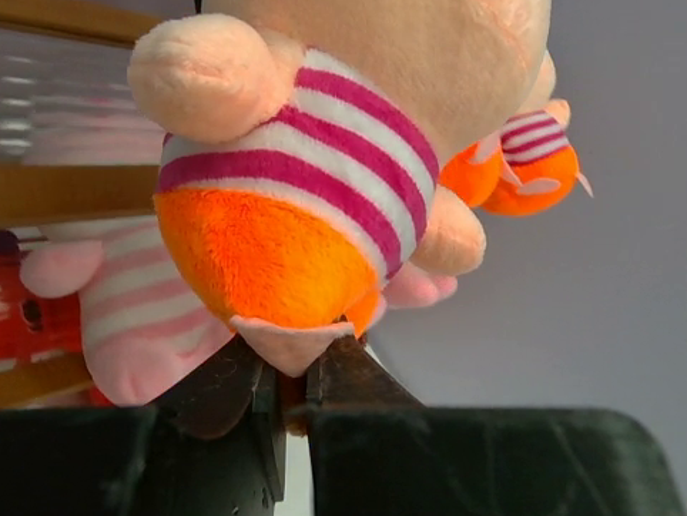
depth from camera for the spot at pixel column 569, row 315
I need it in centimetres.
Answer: 58 centimetres.
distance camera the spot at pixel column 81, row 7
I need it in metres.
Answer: 0.23 metres.
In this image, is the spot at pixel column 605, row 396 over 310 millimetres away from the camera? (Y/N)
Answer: Y.
